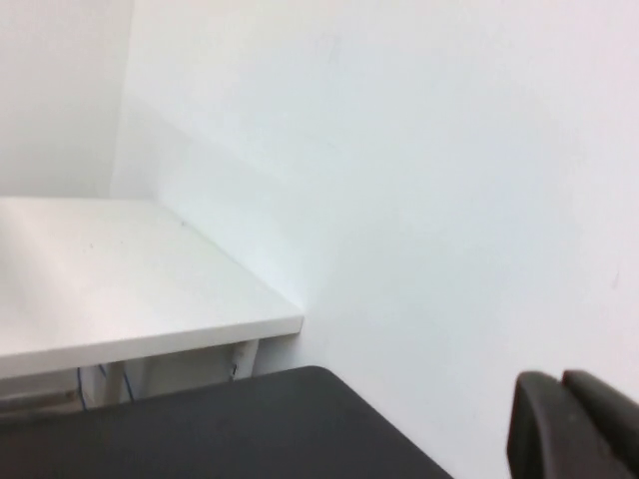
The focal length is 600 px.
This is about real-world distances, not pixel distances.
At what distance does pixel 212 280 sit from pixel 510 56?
0.616 metres

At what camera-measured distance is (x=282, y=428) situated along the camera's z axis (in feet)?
2.609

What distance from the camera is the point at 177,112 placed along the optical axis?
1246 millimetres

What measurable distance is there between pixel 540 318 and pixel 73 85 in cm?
108.0

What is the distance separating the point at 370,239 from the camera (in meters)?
0.863

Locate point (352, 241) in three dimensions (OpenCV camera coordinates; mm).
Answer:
(62, -8, 896)

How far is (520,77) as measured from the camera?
657 millimetres

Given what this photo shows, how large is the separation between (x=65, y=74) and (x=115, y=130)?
16.2cm

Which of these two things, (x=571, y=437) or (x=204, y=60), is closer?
(x=571, y=437)

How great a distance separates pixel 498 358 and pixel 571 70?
0.331m

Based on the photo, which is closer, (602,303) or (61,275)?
(602,303)

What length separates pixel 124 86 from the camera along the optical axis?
4.542ft

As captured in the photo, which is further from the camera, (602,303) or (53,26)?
(53,26)

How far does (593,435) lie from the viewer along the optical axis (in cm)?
8.8

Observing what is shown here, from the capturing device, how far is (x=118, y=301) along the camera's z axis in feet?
3.028

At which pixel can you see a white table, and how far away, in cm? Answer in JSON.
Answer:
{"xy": [130, 290], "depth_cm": 96.1}

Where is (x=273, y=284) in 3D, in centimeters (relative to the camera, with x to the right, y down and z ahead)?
(-6.8, 6.6, 105.5)

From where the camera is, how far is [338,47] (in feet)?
2.867
